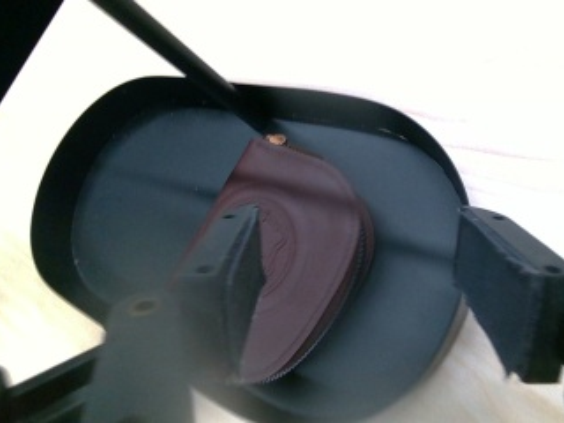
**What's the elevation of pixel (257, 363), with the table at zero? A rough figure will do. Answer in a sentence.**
It's 1 inch up.

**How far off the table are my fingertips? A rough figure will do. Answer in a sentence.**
The drop is 3 inches.

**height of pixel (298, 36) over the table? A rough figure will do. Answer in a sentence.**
It's 0 inches up.

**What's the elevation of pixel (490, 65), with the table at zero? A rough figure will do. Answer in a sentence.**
Its height is 0 inches.

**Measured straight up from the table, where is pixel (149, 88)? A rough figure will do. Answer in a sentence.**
It's 1 inch up.

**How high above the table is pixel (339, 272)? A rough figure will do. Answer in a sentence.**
Its height is 1 inch.

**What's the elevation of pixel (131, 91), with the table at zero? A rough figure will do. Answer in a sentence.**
It's 1 inch up.

